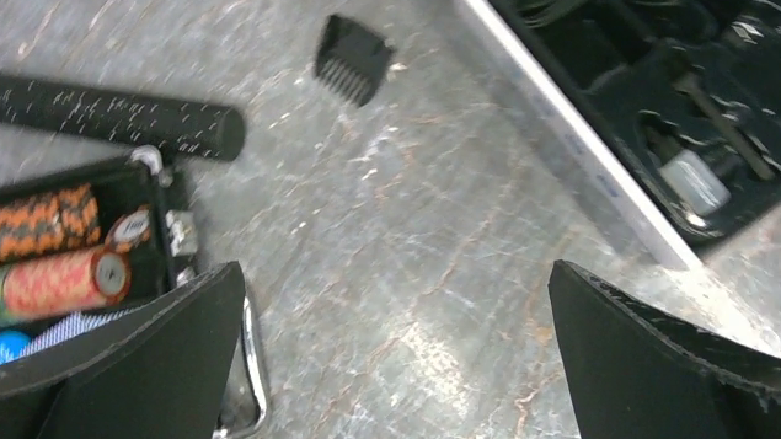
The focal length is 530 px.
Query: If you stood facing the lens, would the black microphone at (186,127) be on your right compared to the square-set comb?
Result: yes
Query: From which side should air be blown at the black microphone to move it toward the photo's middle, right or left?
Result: left
